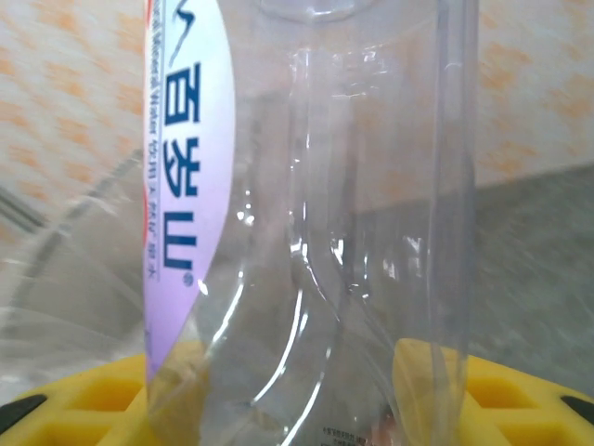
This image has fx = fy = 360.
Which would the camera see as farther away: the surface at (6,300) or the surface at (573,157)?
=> The surface at (573,157).
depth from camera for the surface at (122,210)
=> 34.5 cm.
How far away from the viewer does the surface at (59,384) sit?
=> 6.8 cm.
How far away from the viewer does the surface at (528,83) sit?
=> 38.1 cm.
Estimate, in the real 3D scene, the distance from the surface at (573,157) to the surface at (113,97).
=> 59.3 cm.
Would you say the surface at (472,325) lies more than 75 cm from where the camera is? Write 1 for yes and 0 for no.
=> 0
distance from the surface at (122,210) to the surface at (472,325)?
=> 37.0 cm.
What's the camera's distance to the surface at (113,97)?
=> 49.0 cm.
